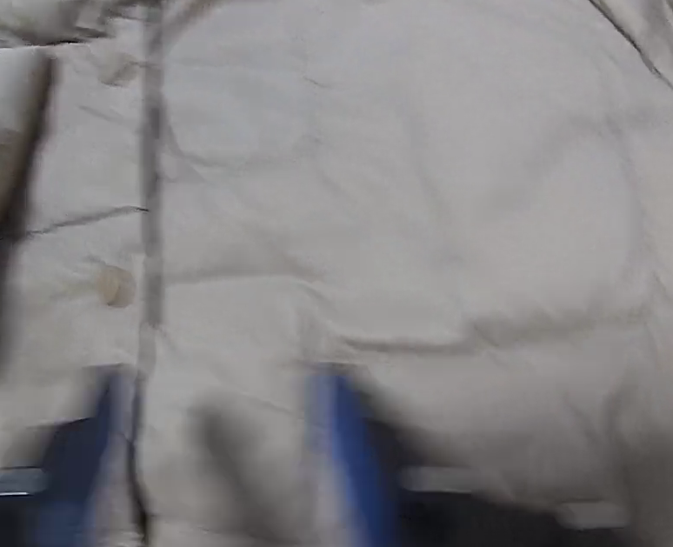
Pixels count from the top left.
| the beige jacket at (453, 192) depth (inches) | 6.1 |
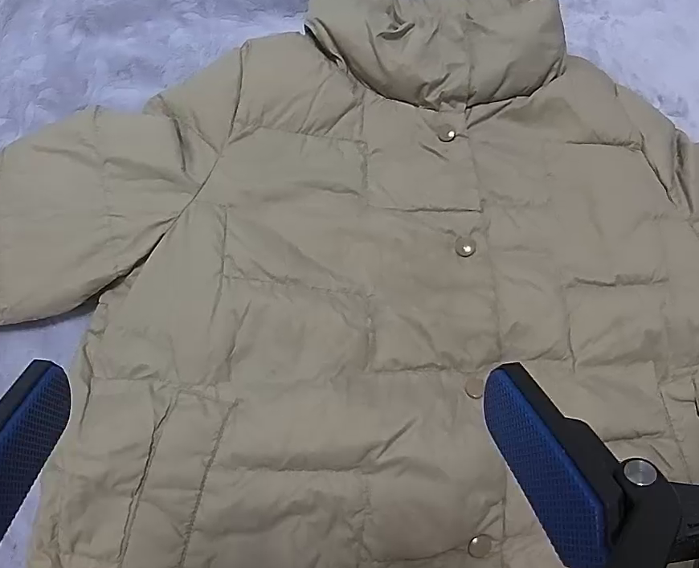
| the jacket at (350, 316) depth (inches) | 12.6 |
